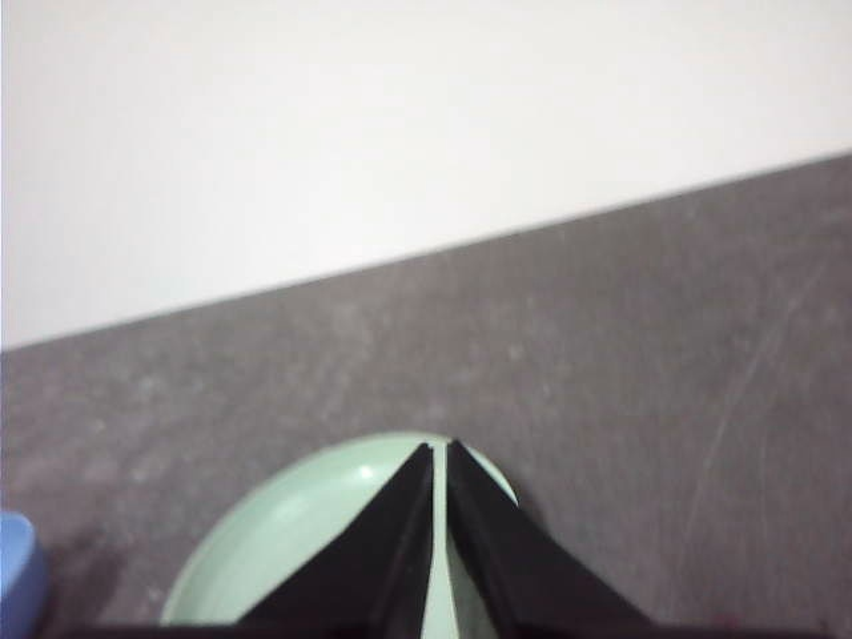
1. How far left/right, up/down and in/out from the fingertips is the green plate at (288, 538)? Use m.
0.094 metres left, 0.195 metres down, 0.199 metres forward
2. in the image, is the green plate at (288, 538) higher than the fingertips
no
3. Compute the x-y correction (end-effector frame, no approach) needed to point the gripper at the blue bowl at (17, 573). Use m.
0.239 metres left, 0.186 metres down
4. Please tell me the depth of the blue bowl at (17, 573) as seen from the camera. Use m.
0.340 metres
